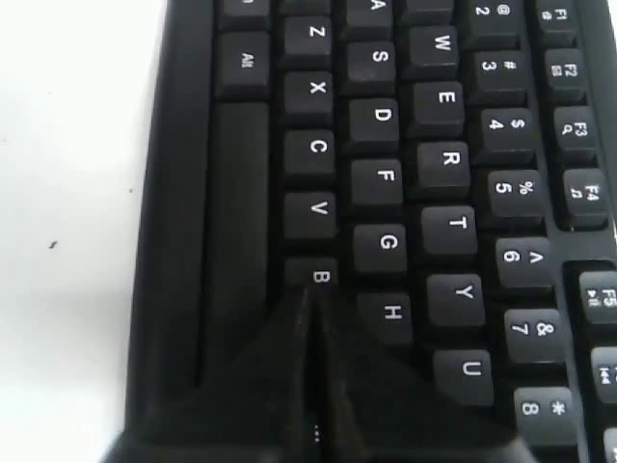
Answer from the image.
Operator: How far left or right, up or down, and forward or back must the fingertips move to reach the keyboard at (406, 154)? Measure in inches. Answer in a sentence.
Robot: To touch the keyboard, the robot must shift its gripper 1.1 in right, 1.6 in up and 1.3 in forward.
